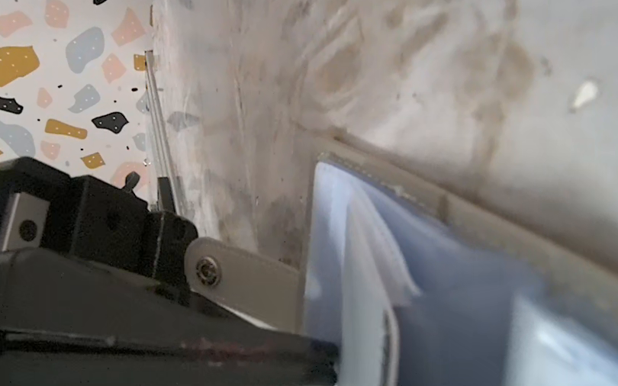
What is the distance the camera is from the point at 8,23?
0.584m

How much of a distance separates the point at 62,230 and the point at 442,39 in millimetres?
123

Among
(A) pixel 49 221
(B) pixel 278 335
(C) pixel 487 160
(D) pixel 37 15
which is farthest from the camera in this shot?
(D) pixel 37 15

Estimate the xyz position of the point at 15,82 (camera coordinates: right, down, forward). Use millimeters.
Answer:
(-352, -123, 625)

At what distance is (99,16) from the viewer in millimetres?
607

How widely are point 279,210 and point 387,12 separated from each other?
89 mm

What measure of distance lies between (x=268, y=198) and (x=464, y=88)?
0.382 ft

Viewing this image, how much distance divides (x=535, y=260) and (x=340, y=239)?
0.051 m

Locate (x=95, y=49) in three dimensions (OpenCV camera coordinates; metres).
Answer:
(-0.258, -0.162, 0.629)

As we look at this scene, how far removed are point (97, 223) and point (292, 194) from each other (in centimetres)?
6.1

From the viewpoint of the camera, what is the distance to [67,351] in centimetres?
12.1

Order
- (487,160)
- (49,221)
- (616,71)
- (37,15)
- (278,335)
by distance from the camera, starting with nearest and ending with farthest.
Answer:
(616,71), (487,160), (278,335), (49,221), (37,15)

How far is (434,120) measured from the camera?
91 mm

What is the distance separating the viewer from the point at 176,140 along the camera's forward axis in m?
0.427

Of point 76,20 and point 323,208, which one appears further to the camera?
point 76,20

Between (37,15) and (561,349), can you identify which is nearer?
(561,349)

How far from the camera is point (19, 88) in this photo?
0.631m

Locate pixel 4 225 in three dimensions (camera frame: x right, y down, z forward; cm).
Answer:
(-8.6, 0.9, 14.5)

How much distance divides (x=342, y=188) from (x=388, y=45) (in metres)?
0.030

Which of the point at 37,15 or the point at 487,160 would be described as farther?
the point at 37,15

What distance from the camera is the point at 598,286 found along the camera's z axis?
60mm

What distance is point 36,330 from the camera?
12.0 centimetres

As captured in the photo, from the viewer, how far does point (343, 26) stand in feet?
0.407
